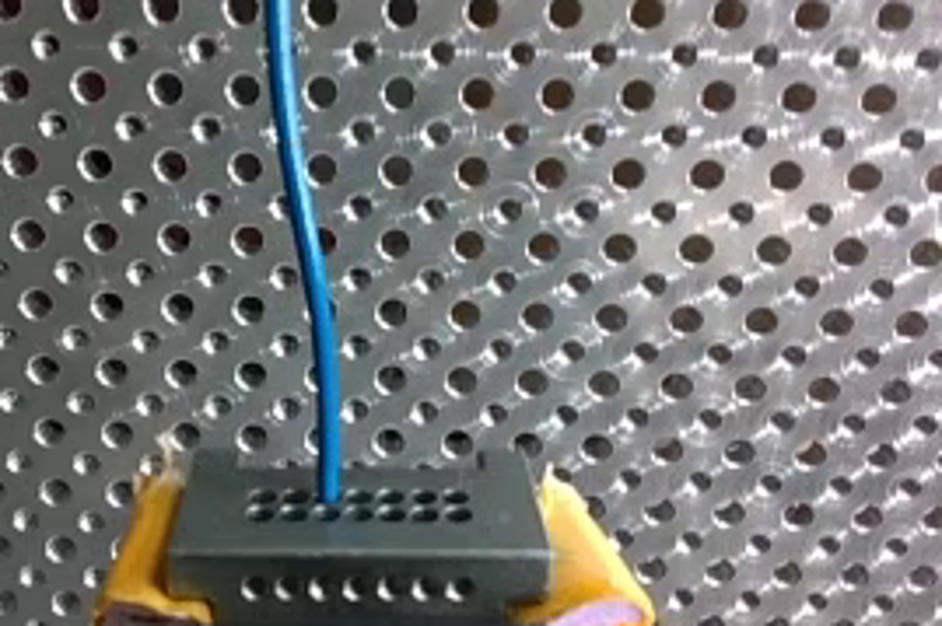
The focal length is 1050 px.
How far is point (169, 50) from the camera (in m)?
0.27
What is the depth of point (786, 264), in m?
0.28
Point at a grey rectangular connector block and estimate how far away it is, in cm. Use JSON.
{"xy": [425, 550], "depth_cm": 10.9}
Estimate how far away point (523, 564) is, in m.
0.11
